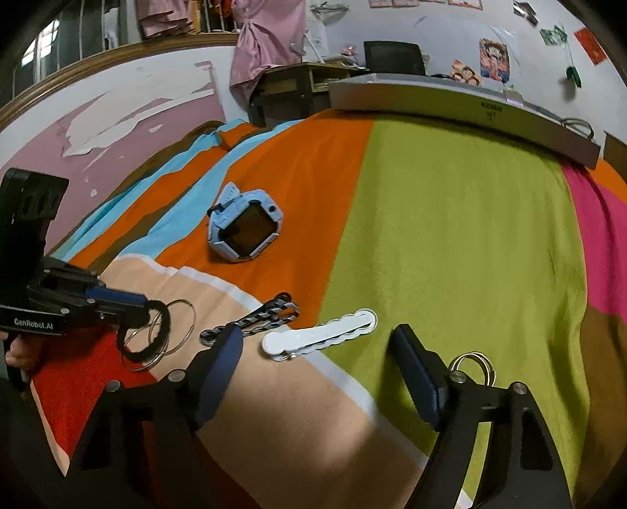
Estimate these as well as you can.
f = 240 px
Operator: Say how much deeper point (203, 250) sits than point (264, 455). Reply in plain English.
Robot: That's about 115 mm.
Operator: Is it the case that point (277, 247) lies farther from the camera than point (258, 413)?
Robot: Yes
Operator: Of the two, point (277, 446) and point (484, 285), which one is farther back? Reply in plain English.
Robot: Point (484, 285) is further.
Operator: What's the range from the camera to point (232, 280)? Reply in plain English.
Robot: The camera is 159 mm from point (232, 280).
Operator: What is the distance between point (277, 247) and point (203, 250), measured point to point? Reply in plain English.
Robot: Approximately 74 mm.
